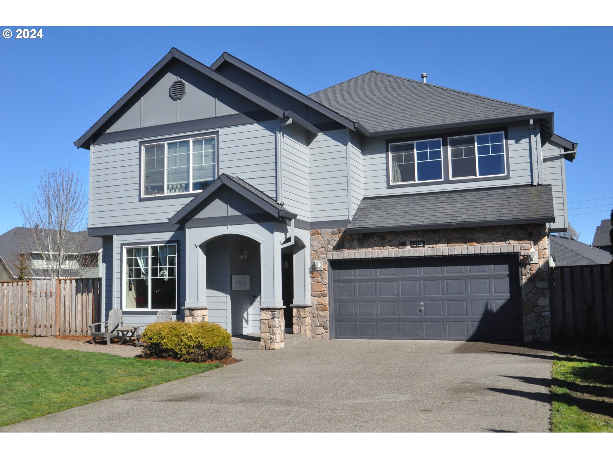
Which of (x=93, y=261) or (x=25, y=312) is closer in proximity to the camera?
(x=25, y=312)

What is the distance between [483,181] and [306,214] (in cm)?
502

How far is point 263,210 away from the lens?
14234 mm

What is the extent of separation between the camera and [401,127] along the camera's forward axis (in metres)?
16.8

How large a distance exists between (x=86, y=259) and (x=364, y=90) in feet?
76.5

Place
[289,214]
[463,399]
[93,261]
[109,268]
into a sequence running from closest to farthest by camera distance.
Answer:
[463,399], [289,214], [109,268], [93,261]

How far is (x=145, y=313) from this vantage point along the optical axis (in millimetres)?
16344

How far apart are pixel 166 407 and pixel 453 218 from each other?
963 cm

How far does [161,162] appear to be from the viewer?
16.6 metres

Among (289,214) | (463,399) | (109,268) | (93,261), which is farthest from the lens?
(93,261)

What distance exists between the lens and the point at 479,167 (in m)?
16.3

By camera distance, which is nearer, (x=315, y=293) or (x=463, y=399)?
(x=463, y=399)

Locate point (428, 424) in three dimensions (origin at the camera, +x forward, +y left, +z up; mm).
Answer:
(6637, -1392, -2226)

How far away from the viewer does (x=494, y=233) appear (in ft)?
49.1

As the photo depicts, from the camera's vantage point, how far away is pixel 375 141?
17297 mm

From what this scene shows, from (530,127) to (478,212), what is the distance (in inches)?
112

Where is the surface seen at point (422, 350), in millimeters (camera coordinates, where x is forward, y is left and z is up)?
(13562, -2697, -2816)

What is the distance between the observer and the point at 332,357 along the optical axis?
12.5m

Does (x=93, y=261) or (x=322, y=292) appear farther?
(x=93, y=261)

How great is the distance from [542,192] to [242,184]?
783 centimetres

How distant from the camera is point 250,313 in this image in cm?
1644

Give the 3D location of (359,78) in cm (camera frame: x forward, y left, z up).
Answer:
(2095, -193, 545)

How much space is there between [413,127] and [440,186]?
1.86 metres
